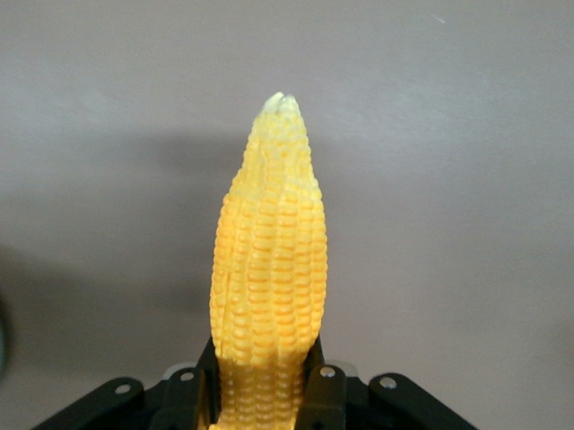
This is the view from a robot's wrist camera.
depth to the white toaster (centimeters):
White toaster not found.
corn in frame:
Yes.
